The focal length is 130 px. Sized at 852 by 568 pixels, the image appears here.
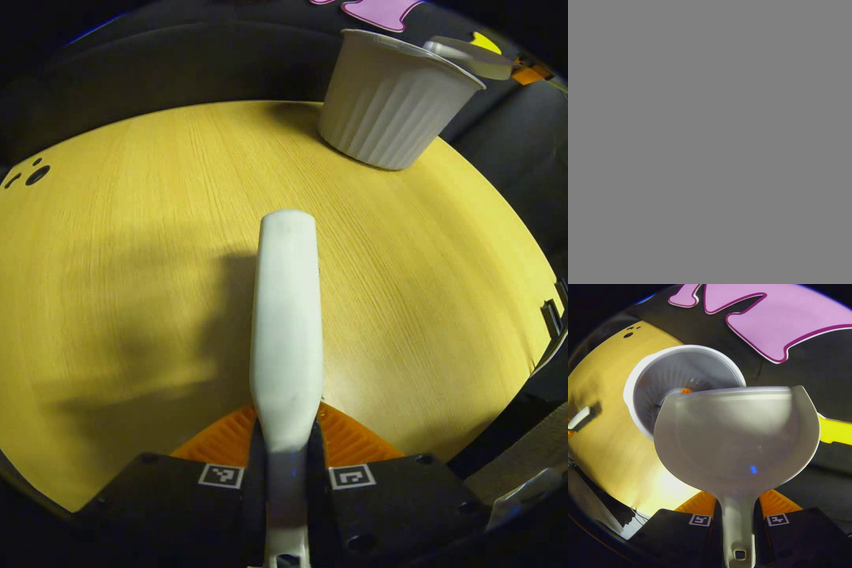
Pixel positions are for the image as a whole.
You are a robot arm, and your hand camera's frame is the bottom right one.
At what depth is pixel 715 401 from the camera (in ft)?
0.620

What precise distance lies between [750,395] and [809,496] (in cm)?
67.3

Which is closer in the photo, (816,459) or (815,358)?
(815,358)

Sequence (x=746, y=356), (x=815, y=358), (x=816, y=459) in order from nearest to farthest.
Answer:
(x=815, y=358), (x=746, y=356), (x=816, y=459)

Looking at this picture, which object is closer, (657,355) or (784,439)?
(784,439)

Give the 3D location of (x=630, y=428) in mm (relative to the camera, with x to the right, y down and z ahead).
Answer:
(-288, 6, 386)

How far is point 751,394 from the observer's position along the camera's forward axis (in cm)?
17.3

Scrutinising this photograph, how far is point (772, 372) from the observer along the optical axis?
0.731 ft

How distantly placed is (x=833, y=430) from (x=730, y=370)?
29.9 centimetres

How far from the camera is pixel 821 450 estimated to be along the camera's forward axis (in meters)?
0.312

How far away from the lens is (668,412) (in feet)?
0.621

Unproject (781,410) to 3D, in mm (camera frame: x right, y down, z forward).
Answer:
(103, -28, 161)

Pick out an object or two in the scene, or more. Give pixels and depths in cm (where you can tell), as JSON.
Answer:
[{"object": "small orange scrap", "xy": [685, 390]}, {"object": "white dustpan", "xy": [736, 438], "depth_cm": 17.6}, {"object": "white ribbed garbage bin", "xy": [653, 383]}, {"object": "broom", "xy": [581, 417]}]

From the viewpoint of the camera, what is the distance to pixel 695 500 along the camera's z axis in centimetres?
9.9

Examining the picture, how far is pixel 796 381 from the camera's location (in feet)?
0.627

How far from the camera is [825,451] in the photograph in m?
0.298

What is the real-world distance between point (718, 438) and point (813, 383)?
0.681 feet

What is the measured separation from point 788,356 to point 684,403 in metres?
0.201
